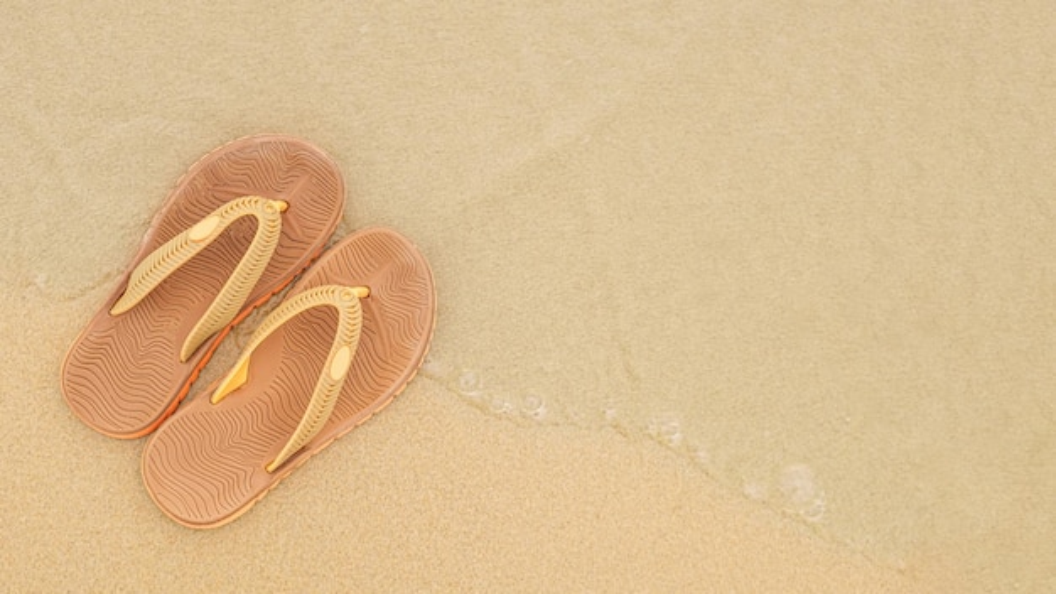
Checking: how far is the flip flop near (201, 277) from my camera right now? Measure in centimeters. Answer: About 82.8 cm.
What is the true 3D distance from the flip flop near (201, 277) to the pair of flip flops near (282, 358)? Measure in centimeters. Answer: About 8.6 cm.
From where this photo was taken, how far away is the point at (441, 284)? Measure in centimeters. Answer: About 85.8 cm.
